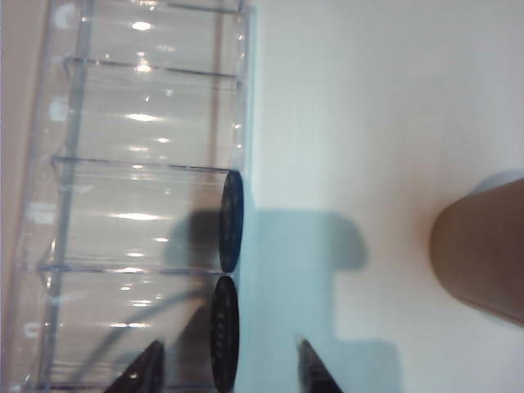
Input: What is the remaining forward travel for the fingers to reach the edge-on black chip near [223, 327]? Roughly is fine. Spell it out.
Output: Two centimetres.
